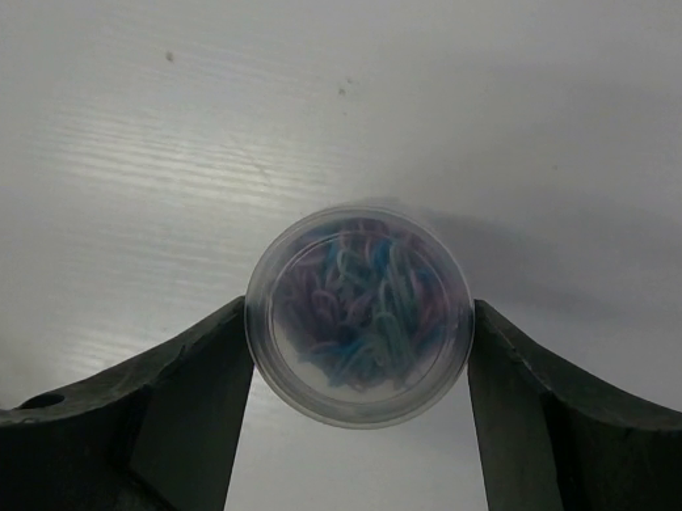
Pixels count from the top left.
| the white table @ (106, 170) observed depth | 244 mm |
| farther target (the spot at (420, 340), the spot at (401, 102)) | the spot at (401, 102) |
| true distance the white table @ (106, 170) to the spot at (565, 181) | 212 mm |
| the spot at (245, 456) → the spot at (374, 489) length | 65 mm |
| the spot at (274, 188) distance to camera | 240 mm |
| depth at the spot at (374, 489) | 252 mm |
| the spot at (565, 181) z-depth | 230 mm |
